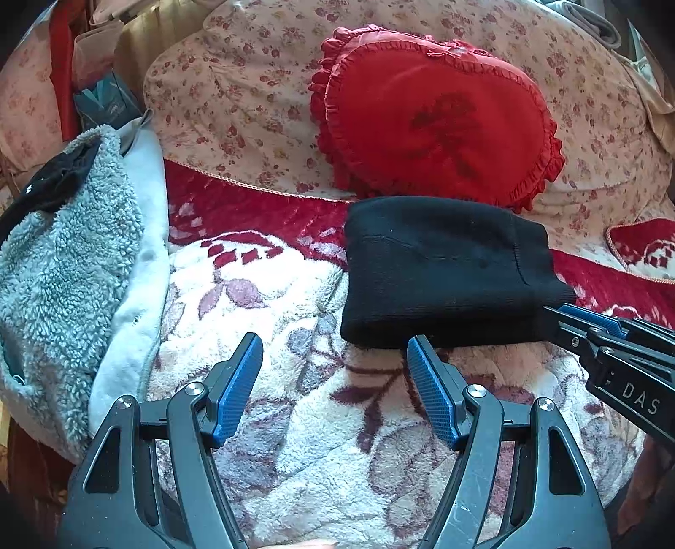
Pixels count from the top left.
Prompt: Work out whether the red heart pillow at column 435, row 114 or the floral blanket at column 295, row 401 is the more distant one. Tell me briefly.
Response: Probably the red heart pillow.

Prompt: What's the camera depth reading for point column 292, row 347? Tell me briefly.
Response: That's 19.1 cm.

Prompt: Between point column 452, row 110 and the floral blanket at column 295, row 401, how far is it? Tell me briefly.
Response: That's roughly 38.6 cm.

